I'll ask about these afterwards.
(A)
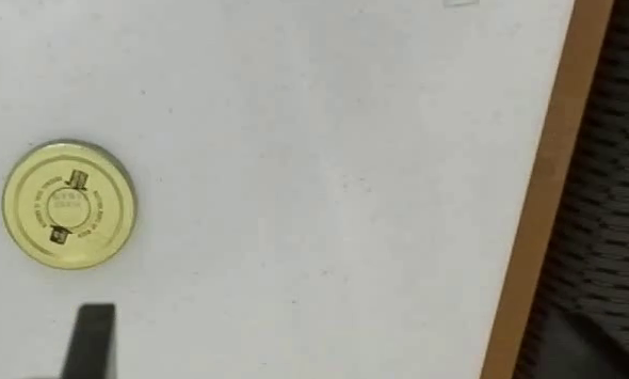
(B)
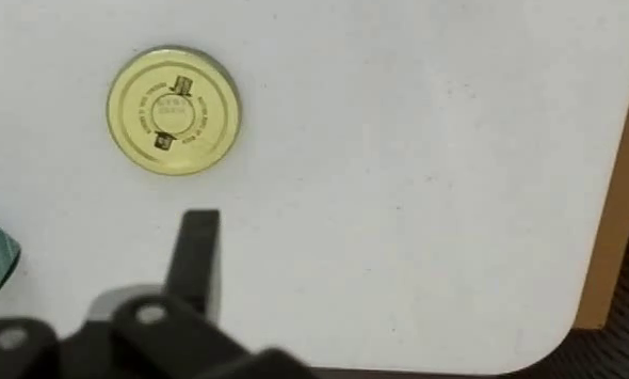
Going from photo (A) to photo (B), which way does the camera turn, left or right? Left
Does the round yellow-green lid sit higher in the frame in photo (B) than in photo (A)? Yes
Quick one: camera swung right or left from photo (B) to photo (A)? Right
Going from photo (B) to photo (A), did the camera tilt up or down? Up
